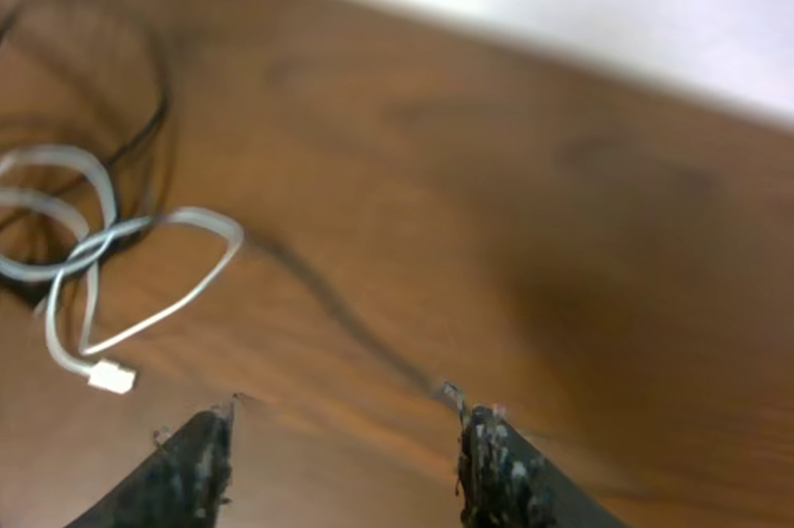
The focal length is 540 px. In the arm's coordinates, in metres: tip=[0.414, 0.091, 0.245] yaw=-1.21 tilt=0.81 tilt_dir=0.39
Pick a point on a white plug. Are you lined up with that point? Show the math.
White plug: pixel (113, 378)
Where the gripper would land if lowered straight down: (343, 479)
Offset right in the picture ≈ -0.150 m
Offset up in the picture ≈ 0.059 m
Picture right, in the arm's axes = (cos(yaw), sin(yaw)) = (cos(-1.21), sin(-1.21)) = (0.353, -0.936)
Picture up, in the arm's axes = (-sin(yaw), cos(yaw)) = (0.936, 0.353)
Move = offset right × picture right + offset up × picture up = -0.150 × (0.353, -0.936) + 0.059 × (0.936, 0.353) = (0.002, 0.161) m
Target = tip + move = (0.414, 0.091) + (0.002, 0.161) = (0.416, 0.252) m
Distance to move = √(0.002² + 0.161²) = 0.161 m
Lined up (within 0.02 m)? 0.161 ≥ 0.02, so no
